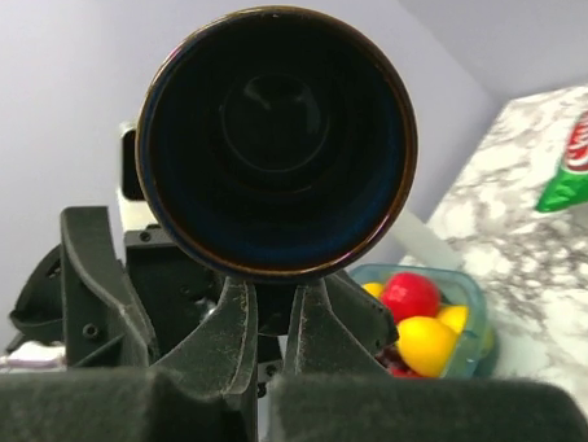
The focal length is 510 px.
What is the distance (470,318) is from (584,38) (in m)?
0.49

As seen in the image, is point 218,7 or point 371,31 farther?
point 371,31

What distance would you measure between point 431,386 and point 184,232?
0.282 ft

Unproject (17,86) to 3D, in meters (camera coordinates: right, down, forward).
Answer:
(-0.412, -0.201, 0.756)

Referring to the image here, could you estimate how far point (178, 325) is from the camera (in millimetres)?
246

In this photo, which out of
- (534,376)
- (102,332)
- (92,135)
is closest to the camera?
(102,332)

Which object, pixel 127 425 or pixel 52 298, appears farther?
pixel 52 298

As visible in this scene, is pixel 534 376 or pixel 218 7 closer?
pixel 534 376

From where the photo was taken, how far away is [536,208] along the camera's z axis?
622 millimetres

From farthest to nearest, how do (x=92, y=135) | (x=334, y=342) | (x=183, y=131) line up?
(x=92, y=135) > (x=183, y=131) > (x=334, y=342)

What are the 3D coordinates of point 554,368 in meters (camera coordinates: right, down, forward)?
(0.276, 0.156, 0.531)

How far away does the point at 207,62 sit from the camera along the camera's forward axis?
0.381 feet

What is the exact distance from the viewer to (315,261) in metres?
0.12

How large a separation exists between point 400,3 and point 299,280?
3.102 ft

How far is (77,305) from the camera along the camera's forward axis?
22.5 centimetres

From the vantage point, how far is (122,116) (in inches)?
31.59

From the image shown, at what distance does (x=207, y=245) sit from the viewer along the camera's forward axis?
116 millimetres

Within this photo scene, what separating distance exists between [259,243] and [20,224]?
2.488ft

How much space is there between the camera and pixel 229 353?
8.6 centimetres

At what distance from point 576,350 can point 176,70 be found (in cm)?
55.1

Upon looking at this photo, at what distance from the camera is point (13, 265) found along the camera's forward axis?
30.23 inches

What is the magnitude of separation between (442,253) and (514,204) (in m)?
0.14

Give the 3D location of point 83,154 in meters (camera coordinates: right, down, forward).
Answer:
(-0.325, -0.102, 0.788)
